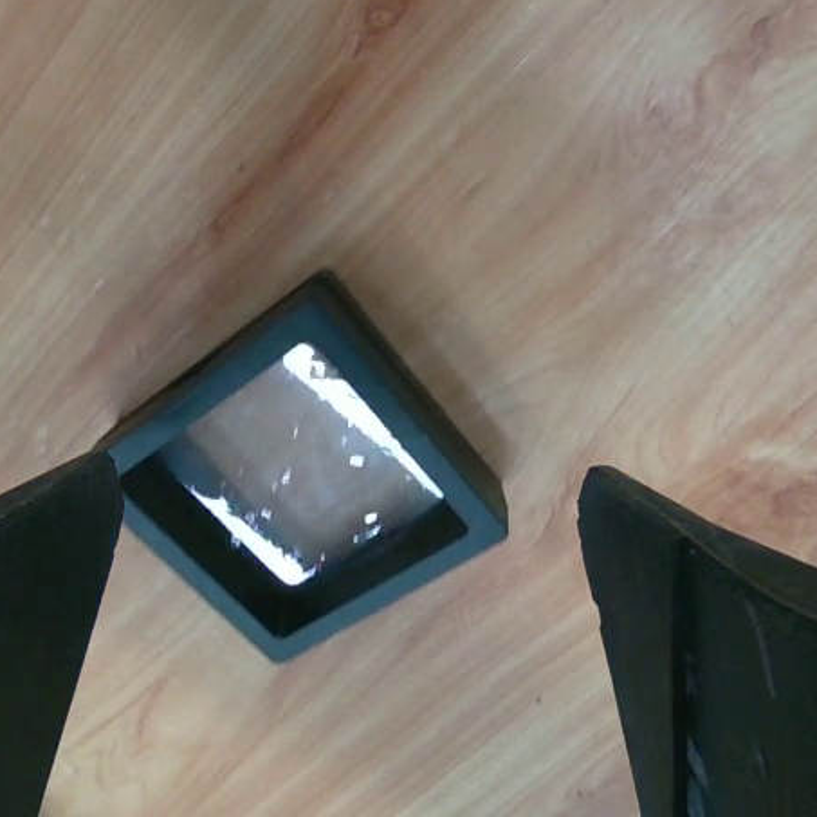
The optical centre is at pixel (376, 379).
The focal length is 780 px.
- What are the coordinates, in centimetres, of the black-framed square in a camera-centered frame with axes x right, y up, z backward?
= (-1.6, -3.3, -18.4)
